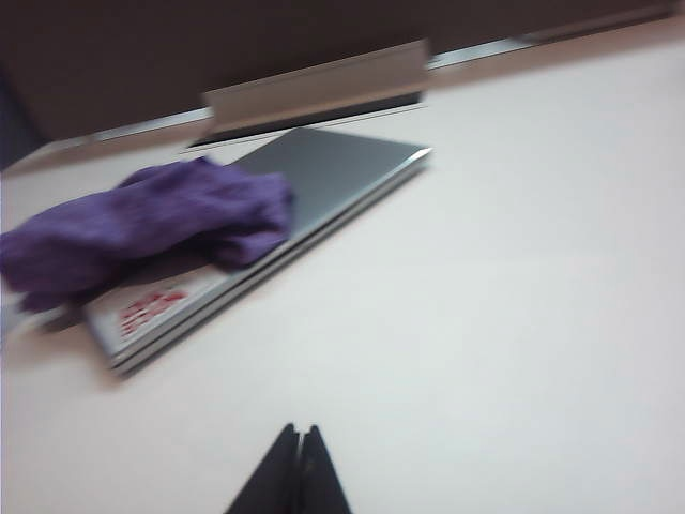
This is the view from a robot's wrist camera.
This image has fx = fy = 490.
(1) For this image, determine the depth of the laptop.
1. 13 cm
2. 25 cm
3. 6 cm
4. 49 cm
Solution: 4.
